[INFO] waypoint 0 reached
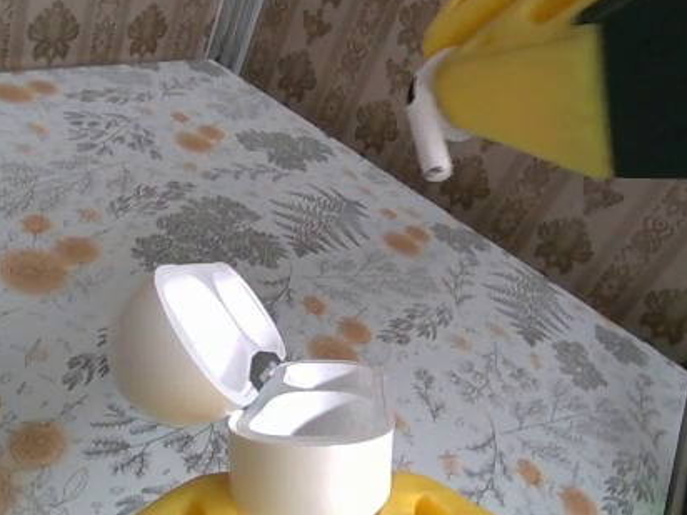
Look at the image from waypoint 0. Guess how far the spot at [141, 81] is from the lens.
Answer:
Around 74.6 cm.
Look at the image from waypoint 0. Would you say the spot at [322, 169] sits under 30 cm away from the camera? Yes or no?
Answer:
no
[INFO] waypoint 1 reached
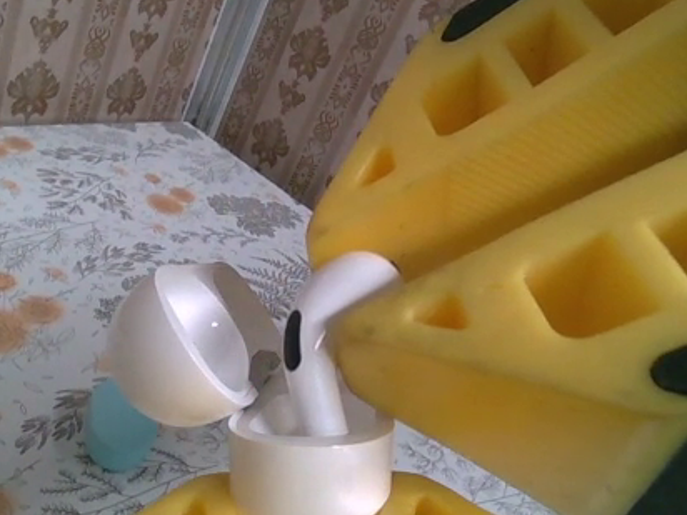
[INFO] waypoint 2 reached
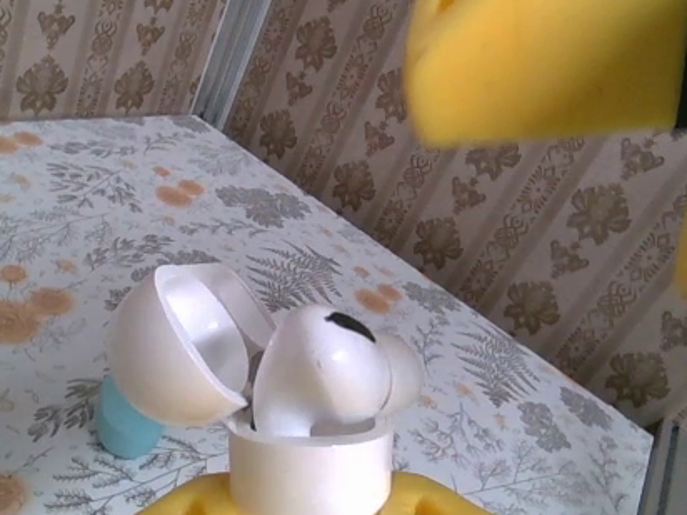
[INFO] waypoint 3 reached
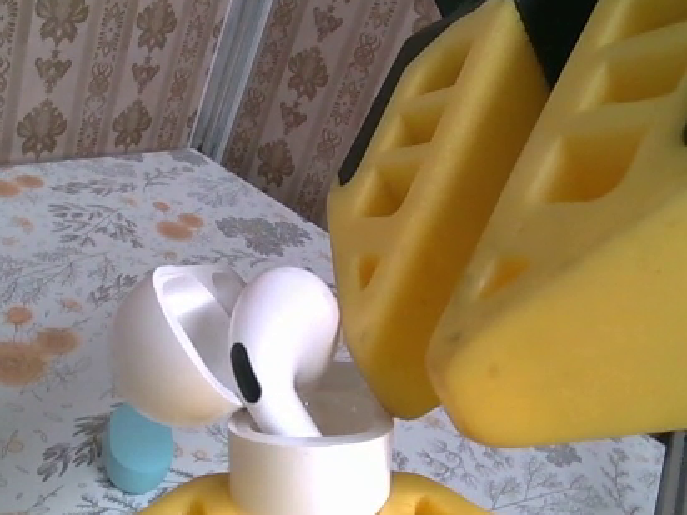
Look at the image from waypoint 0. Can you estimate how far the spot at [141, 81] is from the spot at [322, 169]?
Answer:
It's about 23.6 cm.
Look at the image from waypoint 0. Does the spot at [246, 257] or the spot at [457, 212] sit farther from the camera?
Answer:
Looks like the spot at [457, 212].
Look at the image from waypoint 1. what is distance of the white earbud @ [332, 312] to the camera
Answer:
It's roughly 8.3 cm from the lens.
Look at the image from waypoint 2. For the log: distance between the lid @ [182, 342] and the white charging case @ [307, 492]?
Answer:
Around 2.2 cm.
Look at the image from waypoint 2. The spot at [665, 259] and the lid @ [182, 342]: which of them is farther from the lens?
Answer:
Farther: the spot at [665, 259]
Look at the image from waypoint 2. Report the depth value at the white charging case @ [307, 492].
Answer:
Maybe 7.4 cm.
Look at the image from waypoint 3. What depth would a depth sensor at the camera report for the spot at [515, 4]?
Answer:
About 10.5 cm from the camera.
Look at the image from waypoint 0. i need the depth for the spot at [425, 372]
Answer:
Around 51.4 cm.
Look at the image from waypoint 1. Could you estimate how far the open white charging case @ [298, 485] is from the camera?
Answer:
7.4 cm.
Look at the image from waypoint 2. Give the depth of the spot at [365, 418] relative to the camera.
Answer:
Maybe 8.3 cm.
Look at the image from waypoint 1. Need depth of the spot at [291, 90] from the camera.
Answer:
90.7 cm.
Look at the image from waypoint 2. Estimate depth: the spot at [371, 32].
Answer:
The camera is 83.2 cm from the spot at [371, 32].
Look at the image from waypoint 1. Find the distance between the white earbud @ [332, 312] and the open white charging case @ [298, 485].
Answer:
I'd say 2.2 cm.
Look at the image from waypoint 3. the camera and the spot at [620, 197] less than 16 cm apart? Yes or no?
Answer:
yes
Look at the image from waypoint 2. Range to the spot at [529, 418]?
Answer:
Somewhere near 62.6 cm.
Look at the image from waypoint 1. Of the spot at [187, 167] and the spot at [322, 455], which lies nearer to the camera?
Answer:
The spot at [322, 455], it seems.
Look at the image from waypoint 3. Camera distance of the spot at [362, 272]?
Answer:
Roughly 9.4 cm from the viewpoint.
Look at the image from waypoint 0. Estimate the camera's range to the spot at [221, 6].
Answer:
Depth: 90.8 cm.
